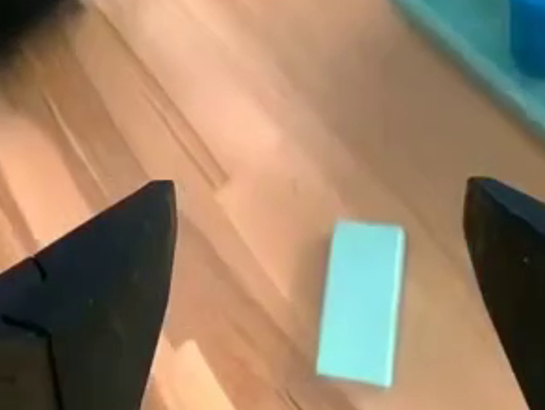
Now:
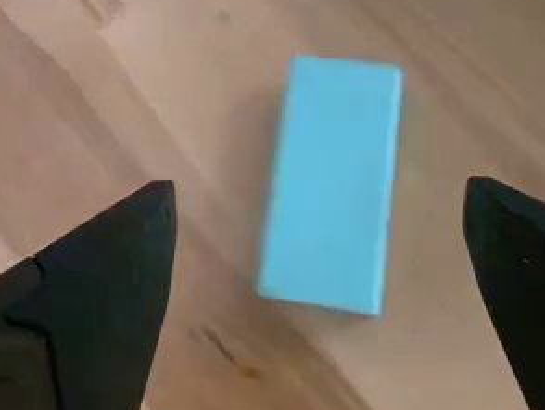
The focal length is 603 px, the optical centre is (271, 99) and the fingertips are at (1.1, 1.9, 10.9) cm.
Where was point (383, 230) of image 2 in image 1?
[393, 328]
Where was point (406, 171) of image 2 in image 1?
[410, 291]
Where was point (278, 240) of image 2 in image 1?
[329, 334]
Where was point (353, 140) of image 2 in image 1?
[373, 274]
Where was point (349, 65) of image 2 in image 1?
[370, 226]
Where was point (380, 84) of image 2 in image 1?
[390, 238]
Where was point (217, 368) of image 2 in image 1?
out of view
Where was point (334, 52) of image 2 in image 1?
[365, 215]
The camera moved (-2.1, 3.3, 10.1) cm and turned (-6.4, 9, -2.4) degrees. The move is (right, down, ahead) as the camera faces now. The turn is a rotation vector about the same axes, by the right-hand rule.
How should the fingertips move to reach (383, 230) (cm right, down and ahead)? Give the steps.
Match in image 1: (393, 328)
Lens distortion: small
Without the rotation = (393, 328) rotated by (6.4, -9, 2.4) degrees = (286, 253)
Disparity in x = 286 - 383 = -97 px
Pixels from centre = 286 - 271 = 15 px
Depth = (focal length · move right - pixels from centre · move ahead) / disparity = (603 · (-2.1) - 15 · 10.1) / (-97) = (-1266.3 - 151.5) / (-97) = -1417.8 / (-97) = 14.6 cm
Right of the camera = (x - centre x) · depth / focal length = (383 - 271) · 14.6 / 603 = 2.7 cm
Down from the camera = (y - centre y) · depth / focal length = (230 - 99) · 14.6 / 603 = 3.2 cm
Offset = (right, down, depth) - fingertips = (2.7, 3.2, 14.6) - (1.1, 1.9, 10.9) = (1.6, 1.3, 3.7) cm
Between the fingers? no
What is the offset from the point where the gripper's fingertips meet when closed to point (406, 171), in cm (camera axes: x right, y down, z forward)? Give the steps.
Match in image 1: (410, 291)
Lens distortion: small
Without the rotation = (410, 291) rotated by (6.4, -9, 2.4) degrees = (304, 219)
Disparity in x = 304 - 406 = -102 px
Pixels from centre = 304 - 271 = 33 px
Depth = (focal length · move right - pixels from centre · move ahead) / disparity = (603 · (-2.1) - 33 · 10.1) / (-102) = (-1266.3 - 333.3) / (-102) = -1599.6 / (-102) = 15.7 cm
Right of the camera = (x - centre x) · depth / focal length = (406 - 271) · 15.7 / 603 = 3.5 cm
Down from the camera = (y - centre y) · depth / focal length = (171 - 99) · 15.7 / 603 = 1.9 cm
Offset = (right, down, depth) - fingertips = (3.5, 1.9, 15.7) - (1.1, 1.9, 10.9) = (2.4, 0.0, 4.8) cm
Between the fingers? no
